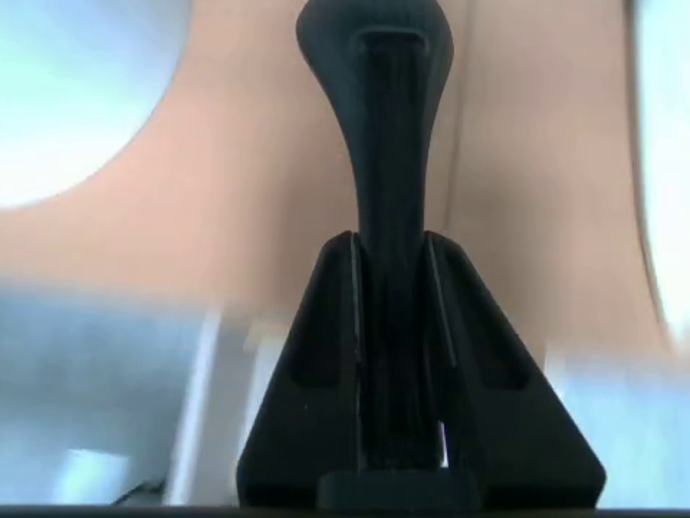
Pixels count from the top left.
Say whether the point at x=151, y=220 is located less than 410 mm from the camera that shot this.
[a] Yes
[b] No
a

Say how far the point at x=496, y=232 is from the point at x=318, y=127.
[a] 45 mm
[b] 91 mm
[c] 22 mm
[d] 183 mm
b

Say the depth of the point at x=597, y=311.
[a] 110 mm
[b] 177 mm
b

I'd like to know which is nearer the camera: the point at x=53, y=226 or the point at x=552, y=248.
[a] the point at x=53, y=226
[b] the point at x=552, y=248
b

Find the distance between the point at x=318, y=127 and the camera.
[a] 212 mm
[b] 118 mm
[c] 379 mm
a

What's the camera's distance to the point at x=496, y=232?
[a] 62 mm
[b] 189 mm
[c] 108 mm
b

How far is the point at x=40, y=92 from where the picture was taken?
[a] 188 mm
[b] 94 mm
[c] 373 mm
a

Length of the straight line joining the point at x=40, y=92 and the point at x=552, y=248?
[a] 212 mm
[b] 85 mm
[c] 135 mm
a

